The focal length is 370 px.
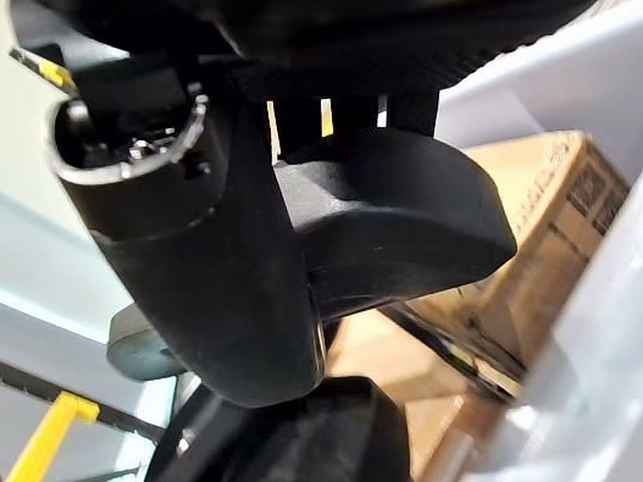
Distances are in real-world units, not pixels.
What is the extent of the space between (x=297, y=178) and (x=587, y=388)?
10.4cm

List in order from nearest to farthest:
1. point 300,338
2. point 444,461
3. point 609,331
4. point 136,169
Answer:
1. point 136,169
2. point 300,338
3. point 609,331
4. point 444,461

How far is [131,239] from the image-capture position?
0.054m

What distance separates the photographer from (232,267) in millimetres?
61

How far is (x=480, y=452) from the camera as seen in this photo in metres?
0.231

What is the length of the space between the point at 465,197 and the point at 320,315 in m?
0.049

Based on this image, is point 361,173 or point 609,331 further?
point 609,331

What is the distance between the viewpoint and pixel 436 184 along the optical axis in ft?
0.297

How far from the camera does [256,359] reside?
0.077 m

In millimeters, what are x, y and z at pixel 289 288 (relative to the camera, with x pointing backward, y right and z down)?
(-71, -6, 9)

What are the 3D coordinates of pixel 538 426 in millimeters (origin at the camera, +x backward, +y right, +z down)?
(-113, 66, 57)

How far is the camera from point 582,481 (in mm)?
98

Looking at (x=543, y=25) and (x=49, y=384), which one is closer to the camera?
(x=543, y=25)

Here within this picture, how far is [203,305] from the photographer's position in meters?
0.065

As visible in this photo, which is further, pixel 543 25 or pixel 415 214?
pixel 415 214

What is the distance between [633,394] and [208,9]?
0.134 m

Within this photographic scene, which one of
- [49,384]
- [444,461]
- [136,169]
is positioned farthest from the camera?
[49,384]

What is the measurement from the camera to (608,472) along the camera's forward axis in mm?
96

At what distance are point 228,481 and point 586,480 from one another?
319mm

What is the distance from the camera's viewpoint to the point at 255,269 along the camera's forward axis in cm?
6.3

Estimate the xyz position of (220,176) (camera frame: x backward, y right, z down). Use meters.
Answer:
(-0.052, -0.015, -0.009)

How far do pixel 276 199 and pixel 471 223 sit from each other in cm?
5.4

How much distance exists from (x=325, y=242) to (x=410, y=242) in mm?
21
